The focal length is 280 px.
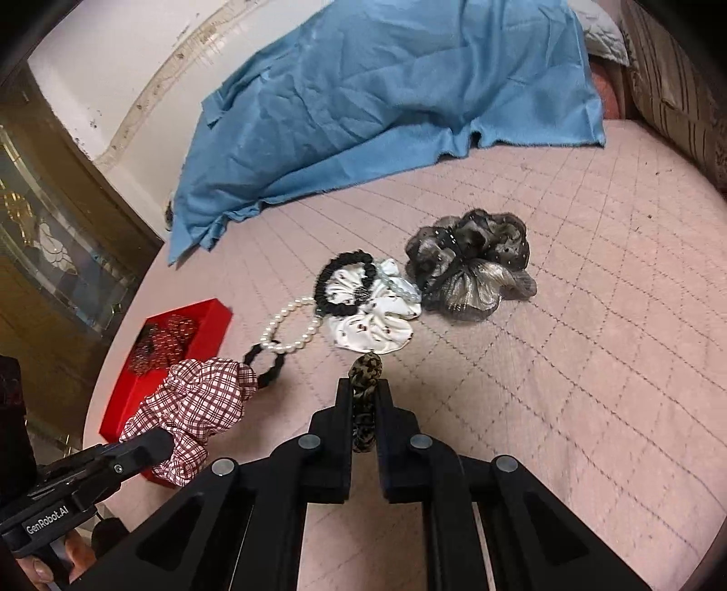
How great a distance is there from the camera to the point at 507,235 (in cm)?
17.6

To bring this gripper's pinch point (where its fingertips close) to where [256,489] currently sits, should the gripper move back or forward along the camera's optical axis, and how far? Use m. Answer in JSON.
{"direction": "back", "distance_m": 0.067}

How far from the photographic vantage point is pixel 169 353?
309 mm

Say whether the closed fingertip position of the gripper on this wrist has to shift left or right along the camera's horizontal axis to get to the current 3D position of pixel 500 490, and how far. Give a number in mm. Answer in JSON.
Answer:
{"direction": "right", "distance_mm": 36}

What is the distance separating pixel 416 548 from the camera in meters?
0.118

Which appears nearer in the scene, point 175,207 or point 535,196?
point 535,196

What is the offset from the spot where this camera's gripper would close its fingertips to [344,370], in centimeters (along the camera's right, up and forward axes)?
(-1.2, -0.8, 9.1)

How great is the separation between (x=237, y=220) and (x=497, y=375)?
582 mm

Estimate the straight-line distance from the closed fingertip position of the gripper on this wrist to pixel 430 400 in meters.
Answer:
0.070

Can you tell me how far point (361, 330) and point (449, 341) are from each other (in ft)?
0.218

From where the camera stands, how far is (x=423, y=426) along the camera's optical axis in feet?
0.550

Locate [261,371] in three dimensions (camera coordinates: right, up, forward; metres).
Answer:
(-0.096, -0.056, 0.259)

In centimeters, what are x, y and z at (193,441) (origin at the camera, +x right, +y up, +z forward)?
(-9.0, -6.9, 12.1)

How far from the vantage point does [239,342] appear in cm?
30.0

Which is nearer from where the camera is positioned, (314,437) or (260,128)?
(314,437)

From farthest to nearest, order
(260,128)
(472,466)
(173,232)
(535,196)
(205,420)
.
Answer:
(173,232) → (260,128) → (535,196) → (205,420) → (472,466)

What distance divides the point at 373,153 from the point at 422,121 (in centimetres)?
9.9

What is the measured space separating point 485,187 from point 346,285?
199 millimetres

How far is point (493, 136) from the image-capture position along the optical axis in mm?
314

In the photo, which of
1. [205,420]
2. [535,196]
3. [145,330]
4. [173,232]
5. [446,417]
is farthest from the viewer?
[173,232]

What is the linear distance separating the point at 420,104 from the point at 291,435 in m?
0.454

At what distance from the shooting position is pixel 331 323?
0.232 meters

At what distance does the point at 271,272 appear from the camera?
35.5 cm

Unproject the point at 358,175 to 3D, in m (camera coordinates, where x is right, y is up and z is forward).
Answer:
(-0.001, 0.222, 0.409)

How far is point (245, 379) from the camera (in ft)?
0.497

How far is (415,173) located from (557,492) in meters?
0.387

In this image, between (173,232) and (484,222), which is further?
(173,232)
